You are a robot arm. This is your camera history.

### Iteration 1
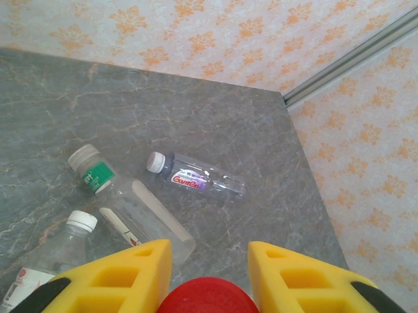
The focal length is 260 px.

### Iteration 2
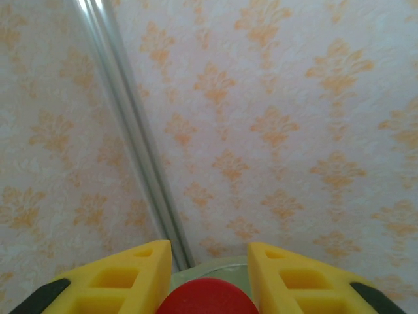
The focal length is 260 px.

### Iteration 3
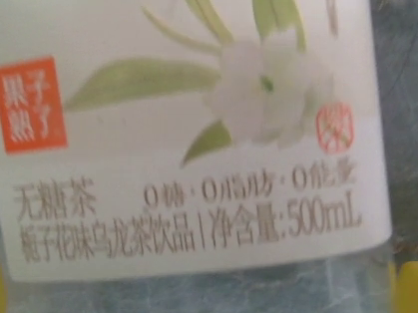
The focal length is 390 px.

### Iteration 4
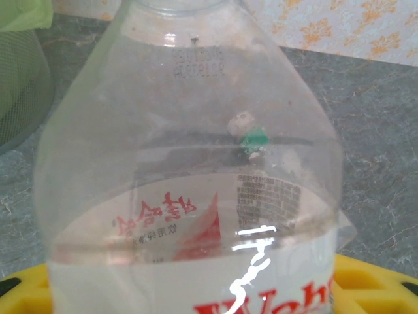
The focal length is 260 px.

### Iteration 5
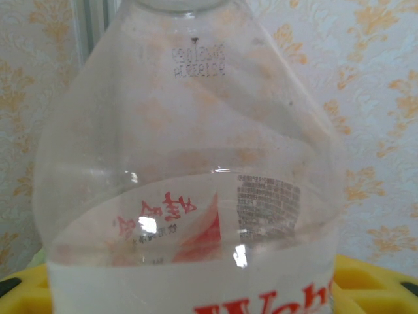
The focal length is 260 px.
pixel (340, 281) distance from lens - 6.9 centimetres
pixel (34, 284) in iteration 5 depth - 6.2 centimetres
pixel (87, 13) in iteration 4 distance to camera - 40.5 centimetres
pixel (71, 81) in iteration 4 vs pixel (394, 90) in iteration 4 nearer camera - pixel (71, 81) in iteration 4
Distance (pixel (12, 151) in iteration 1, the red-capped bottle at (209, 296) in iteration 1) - 36.0 centimetres
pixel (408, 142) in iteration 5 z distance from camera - 26.7 centimetres
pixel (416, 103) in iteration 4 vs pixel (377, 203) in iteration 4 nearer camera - pixel (377, 203) in iteration 4
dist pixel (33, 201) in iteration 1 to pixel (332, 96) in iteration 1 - 74.3 centimetres
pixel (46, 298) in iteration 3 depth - 11.8 centimetres
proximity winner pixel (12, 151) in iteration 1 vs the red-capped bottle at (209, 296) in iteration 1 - the red-capped bottle at (209, 296) in iteration 1
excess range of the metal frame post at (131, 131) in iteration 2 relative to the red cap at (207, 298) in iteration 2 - 33.1 centimetres
